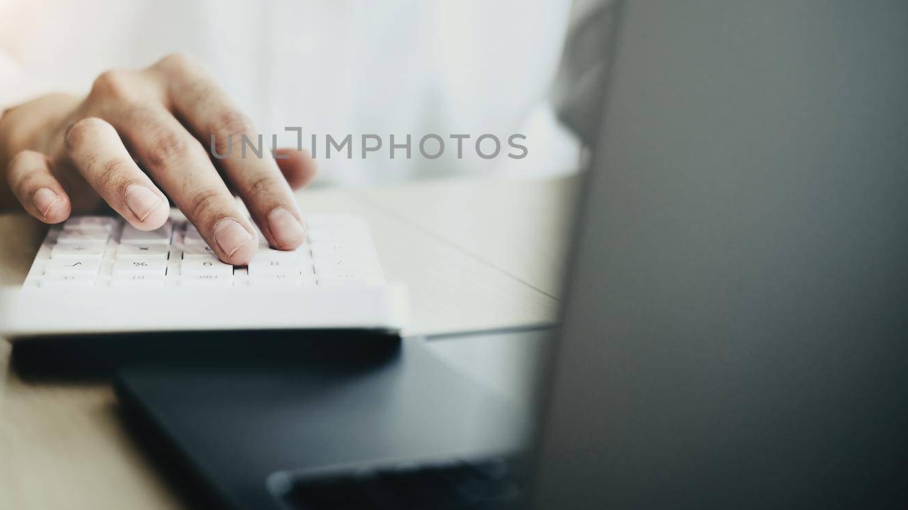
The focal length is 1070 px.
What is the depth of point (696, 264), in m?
0.243
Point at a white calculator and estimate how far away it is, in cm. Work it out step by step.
Pixel: (197, 282)
Opposite edges: (3, 289), (402, 286)
Apparent size = sqrt((402 - 3)**2 + (289 - 286)**2) = 399 px
Actual size ~ 15.0 cm
Distance from the camera = focal length * actual size / apparent size = 1070 * 15.0 / 399 = 40.2 cm
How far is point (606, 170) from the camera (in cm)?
23.9
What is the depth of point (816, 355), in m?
0.250
